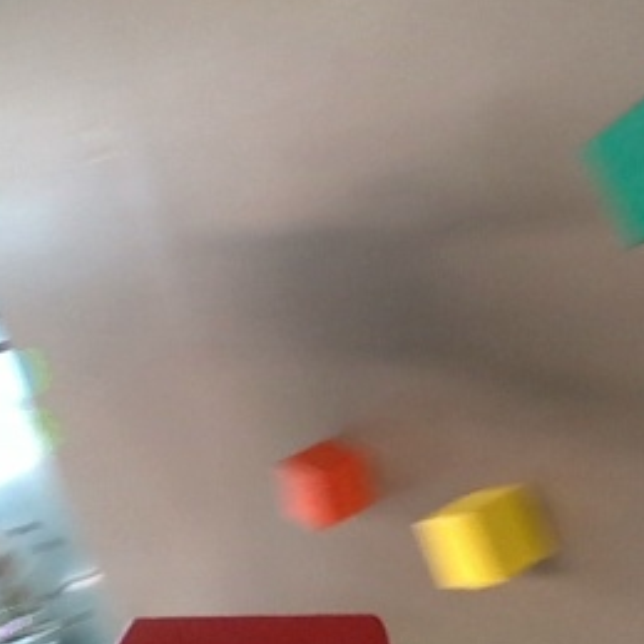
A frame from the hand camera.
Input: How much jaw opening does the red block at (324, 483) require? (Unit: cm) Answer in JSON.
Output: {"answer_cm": 7.5}
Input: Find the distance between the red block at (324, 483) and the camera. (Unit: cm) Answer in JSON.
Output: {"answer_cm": 75.4}
